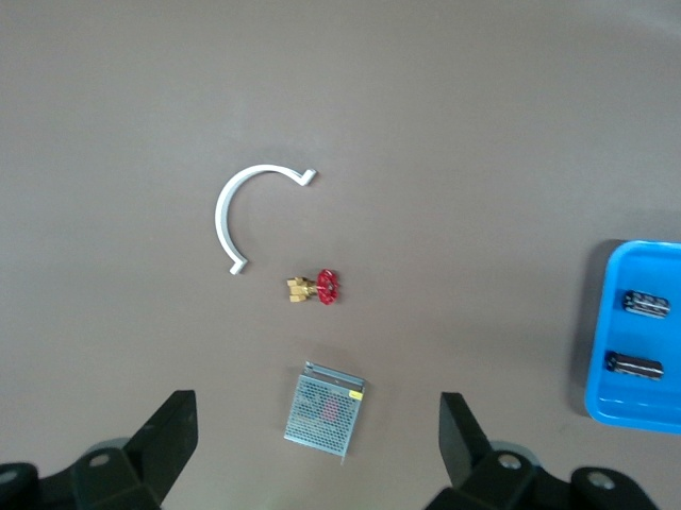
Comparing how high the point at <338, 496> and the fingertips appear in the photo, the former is lower.
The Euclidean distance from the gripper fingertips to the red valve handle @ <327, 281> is 43 cm.
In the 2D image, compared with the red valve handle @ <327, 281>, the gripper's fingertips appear lower.
